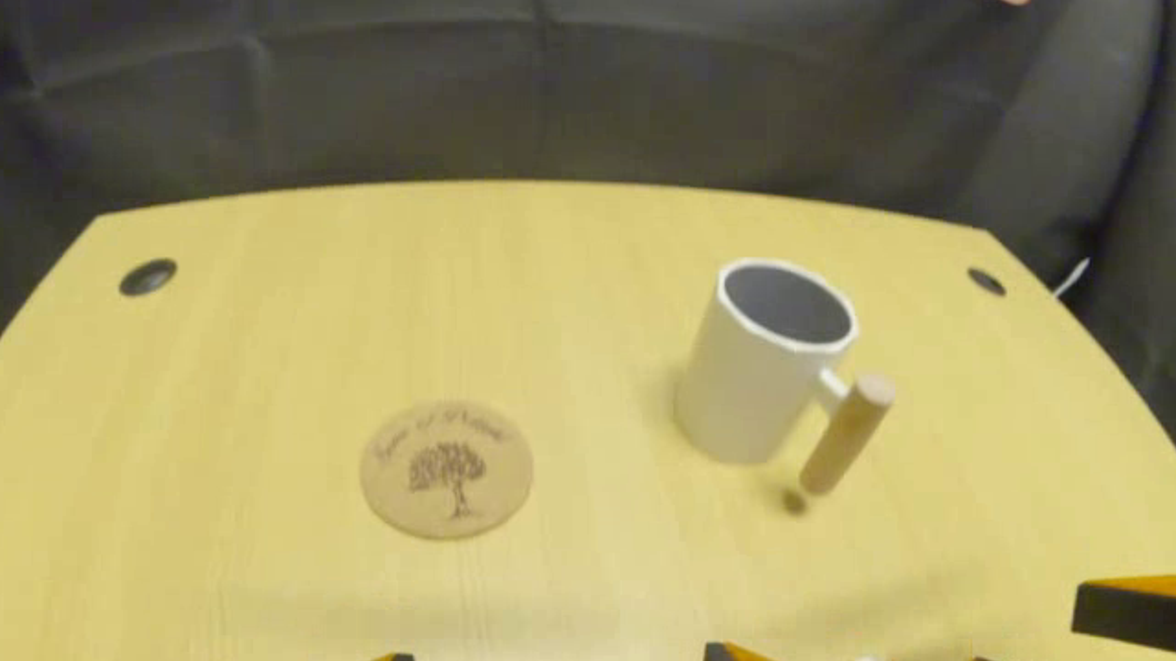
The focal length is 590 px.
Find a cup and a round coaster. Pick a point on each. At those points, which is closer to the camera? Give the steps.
Cup: pixel (776, 382), depth ~ 27.4 cm
Round coaster: pixel (443, 469), depth ~ 30.8 cm
Comparison: 27.4 < 30.8
Answer: cup
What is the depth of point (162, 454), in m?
0.30
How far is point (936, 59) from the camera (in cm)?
48.7
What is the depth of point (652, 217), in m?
0.55
